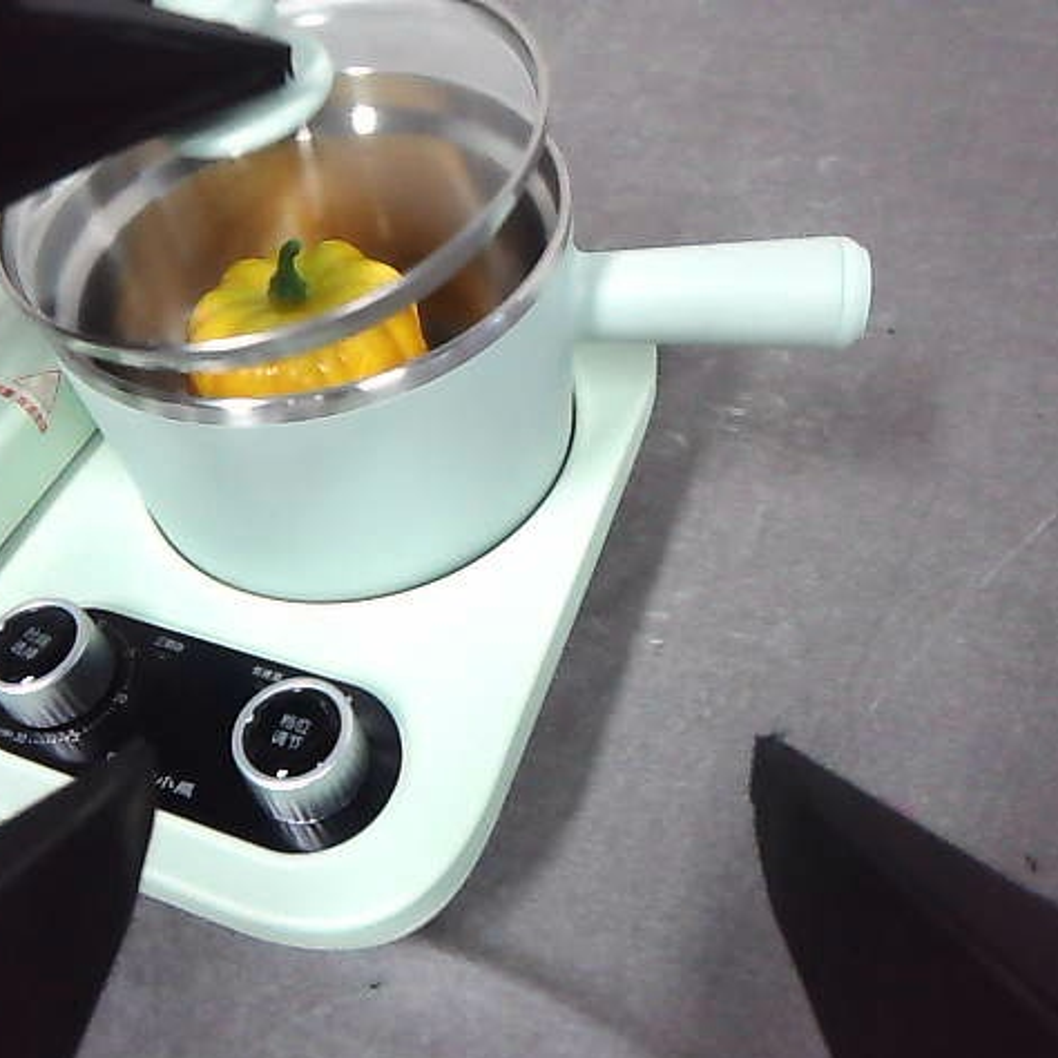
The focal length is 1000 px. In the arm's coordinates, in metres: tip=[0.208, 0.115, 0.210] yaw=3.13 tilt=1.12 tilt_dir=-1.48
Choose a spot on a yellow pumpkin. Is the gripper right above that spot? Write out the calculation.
Yellow pumpkin: pixel (306, 324)
Where the gripper would land: below the image
Offset right in the image ≈ -0.041 m
Offset up in the image ≈ 0.133 m
Image right, in the arm's axes = (cos(yaw), sin(yaw)) = (cos(3.13), sin(3.13)) = (-1.000, 0.012)
Image up, in the arm's axes = (-sin(yaw), cos(yaw)) = (-0.012, -1.000)
Move = offset right * image right + offset up * image up = -0.041 * (-1.000, 0.012) + 0.133 * (-0.012, -1.000) = (0.039, -0.133) m
Goal = tip + move = (0.208, 0.115) + (0.039, -0.133) = (0.247, -0.018) m
Length of the move = sqrt(0.039^2 + (-0.133)^2) = 0.139 m
Lined up (within 0.02 m)? 0.139 >= 0.02, so no
